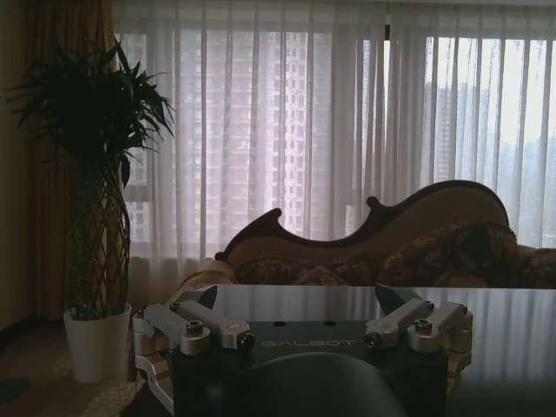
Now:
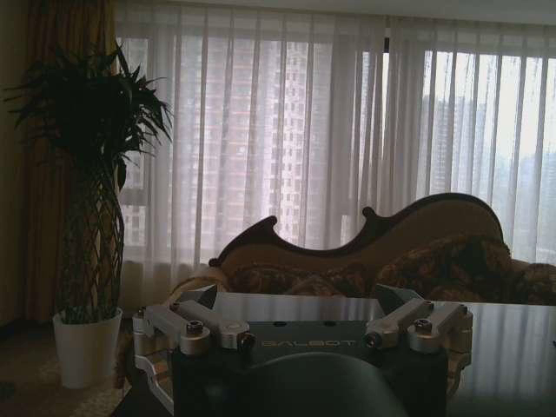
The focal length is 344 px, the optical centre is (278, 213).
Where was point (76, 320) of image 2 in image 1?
[86, 316]
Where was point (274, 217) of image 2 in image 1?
[278, 210]
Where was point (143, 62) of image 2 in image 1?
[143, 57]
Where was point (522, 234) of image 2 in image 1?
[528, 220]
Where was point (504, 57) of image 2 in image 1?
[507, 41]
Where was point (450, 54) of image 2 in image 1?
[452, 39]
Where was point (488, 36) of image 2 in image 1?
[490, 20]
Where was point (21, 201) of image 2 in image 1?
[27, 201]
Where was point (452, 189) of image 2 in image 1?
[456, 177]
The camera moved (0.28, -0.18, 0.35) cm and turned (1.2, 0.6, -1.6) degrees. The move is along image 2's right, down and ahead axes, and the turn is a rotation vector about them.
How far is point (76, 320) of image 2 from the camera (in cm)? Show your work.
Same point in image 1: (86, 316)
Lens distortion: small
Corrected for the turn = (86, 316) rotated by (-1.2, -0.6, 1.6) degrees = (77, 319)
Parallax in x = 77 - 76 = 1 px, too small to triangulate
Estimated depth ~ 173.2 cm
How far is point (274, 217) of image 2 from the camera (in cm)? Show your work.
Same point in image 1: (278, 210)
Lens distortion: small
Corrected for the turn = (278, 210) rotated by (-1.2, -0.6, 1.6) degrees = (274, 217)
Parallax in x = 274 - 274 = 0 px, too small to triangulate
Estimated depth ~ 194.4 cm
